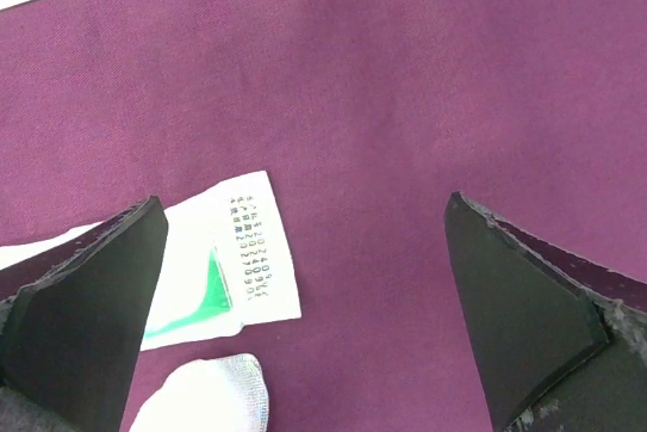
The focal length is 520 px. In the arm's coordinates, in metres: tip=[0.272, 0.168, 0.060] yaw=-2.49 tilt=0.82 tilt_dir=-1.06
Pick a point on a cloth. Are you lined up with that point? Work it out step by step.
Cloth: pixel (510, 32)
Spot straight below the gripper: (285, 184)
Error right in the image ≈ 0.090 m
Error up in the image ≈ 0.060 m
Image right, in the arm's axes = (cos(yaw), sin(yaw)) = (cos(-2.49), sin(-2.49)) = (-0.795, -0.606)
Image up, in the arm's axes = (-sin(yaw), cos(yaw)) = (0.606, -0.795)
Move = error right × image right + error up × image up = 0.090 × (-0.795, -0.606) + 0.060 × (0.606, -0.795) = (-0.035, -0.102) m
Target = tip + move = (0.272, 0.168) + (-0.035, -0.102) = (0.237, 0.066) m
Length of the move = √((-0.035)² + (-0.102)²) = 0.108 m
Lined up (within 0.02 m)? 0.108 ≥ 0.02, so no
